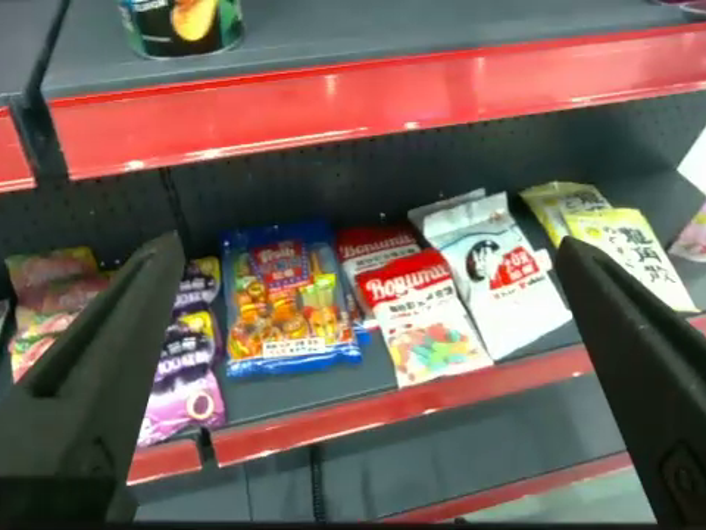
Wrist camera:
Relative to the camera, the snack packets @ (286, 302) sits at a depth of 61.6 cm.
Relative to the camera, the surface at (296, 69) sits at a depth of 25.8 cm.
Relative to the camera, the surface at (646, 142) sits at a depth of 84.0 cm.
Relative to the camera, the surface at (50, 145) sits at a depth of 24.8 cm.
